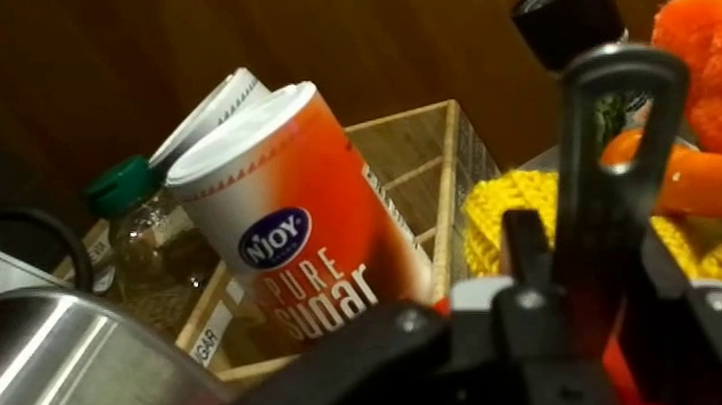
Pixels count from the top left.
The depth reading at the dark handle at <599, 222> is 14 cm.
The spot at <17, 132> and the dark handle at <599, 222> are 62 cm apart.
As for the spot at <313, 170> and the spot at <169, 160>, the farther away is the spot at <169, 160>.
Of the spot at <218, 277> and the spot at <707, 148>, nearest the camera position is the spot at <707, 148>.
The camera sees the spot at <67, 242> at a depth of 43 cm.
